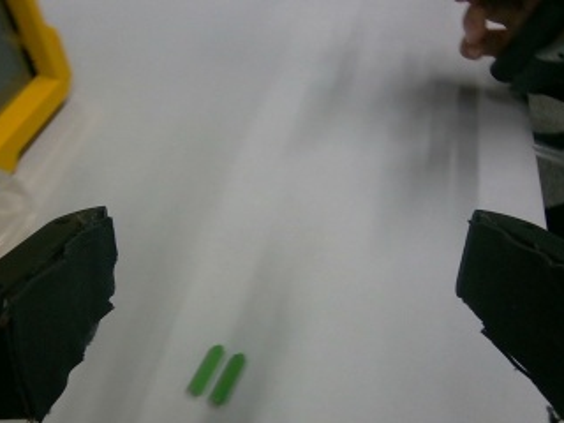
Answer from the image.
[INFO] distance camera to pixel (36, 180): 22.6cm
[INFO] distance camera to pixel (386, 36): 37.1cm
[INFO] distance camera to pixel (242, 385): 18.7cm
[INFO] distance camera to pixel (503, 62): 29.9cm
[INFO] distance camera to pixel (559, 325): 7.1cm
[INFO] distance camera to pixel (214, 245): 22.5cm
